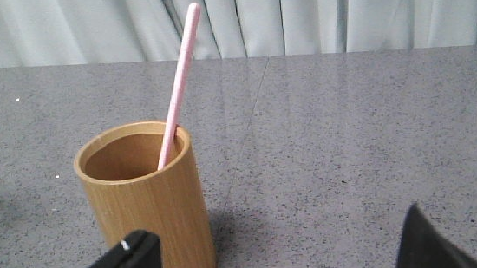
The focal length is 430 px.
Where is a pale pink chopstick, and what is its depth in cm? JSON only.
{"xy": [193, 14], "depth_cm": 31.5}
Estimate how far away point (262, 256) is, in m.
0.38
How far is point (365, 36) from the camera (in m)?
0.74
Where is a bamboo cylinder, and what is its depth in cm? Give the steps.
Location: (133, 196)
Opposite edges: (103, 234), (201, 192)
Size in the image = sqrt((201 - 103)^2 + (234 - 192)^2) = 107 px
Actual size ≈ 7.5 cm
Distance from the camera = focal length * actual size / size in the image = 430 * 7.5 / 107 = 30.1 cm
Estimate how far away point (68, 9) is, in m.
0.77
